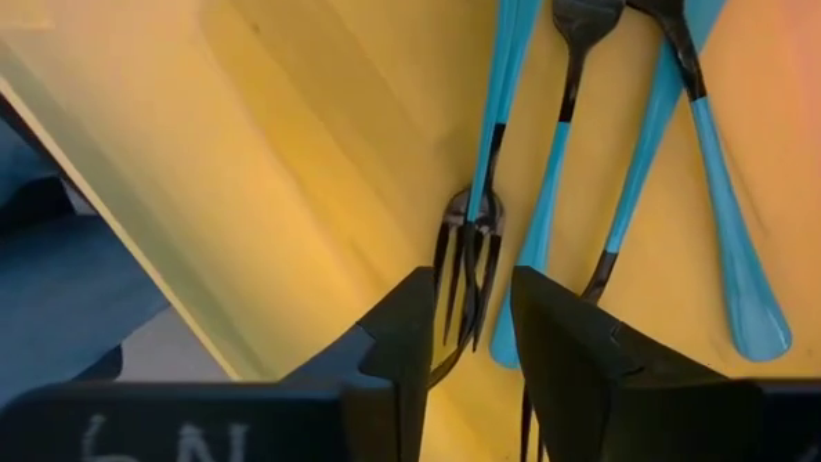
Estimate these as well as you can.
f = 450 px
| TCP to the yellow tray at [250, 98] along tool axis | 6 centimetres |
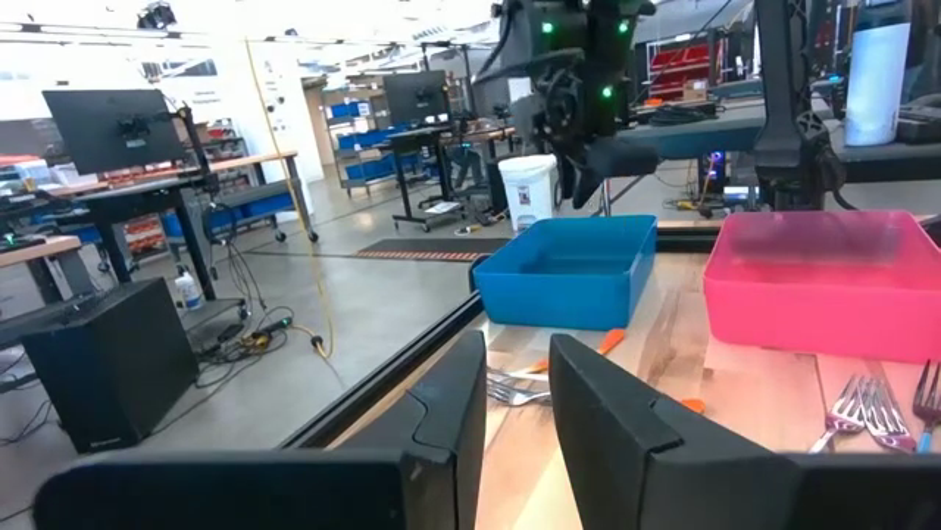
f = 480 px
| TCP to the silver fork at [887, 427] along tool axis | 17 centimetres |
